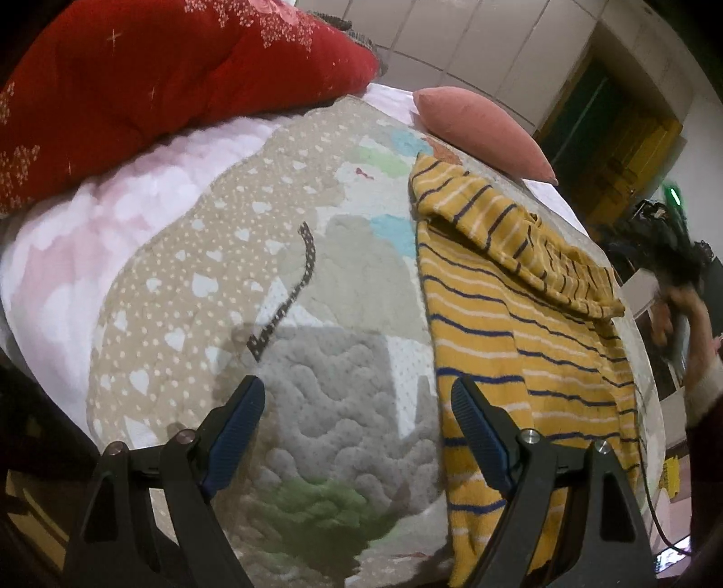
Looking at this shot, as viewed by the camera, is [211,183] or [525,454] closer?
[525,454]

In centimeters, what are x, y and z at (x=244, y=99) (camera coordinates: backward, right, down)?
(-29.0, -16.1, -28.6)

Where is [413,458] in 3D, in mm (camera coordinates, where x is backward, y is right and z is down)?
(-134, 30, 86)

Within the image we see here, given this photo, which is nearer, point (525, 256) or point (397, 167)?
point (525, 256)

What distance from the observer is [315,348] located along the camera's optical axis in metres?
0.15

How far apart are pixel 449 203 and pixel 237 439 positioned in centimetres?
28.3

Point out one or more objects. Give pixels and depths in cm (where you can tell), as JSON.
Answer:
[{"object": "red quilted blanket", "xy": [158, 82]}, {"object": "patchwork quilt", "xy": [280, 272], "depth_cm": 17.8}, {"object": "pink fleece sheet", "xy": [68, 253]}, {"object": "pink pillow", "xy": [479, 131], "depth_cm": 52.6}]

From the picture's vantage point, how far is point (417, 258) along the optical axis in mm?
245

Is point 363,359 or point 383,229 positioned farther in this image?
point 383,229

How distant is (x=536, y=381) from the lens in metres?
0.19

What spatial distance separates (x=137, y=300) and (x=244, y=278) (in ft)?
0.23

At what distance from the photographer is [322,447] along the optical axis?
12.4cm

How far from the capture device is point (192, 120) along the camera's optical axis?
0.27 m

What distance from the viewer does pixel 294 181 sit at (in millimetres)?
255

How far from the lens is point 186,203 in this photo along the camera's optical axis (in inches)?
7.82

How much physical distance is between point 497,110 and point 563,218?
0.36 meters

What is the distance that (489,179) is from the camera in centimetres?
49.7

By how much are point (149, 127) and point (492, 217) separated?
42.5 centimetres
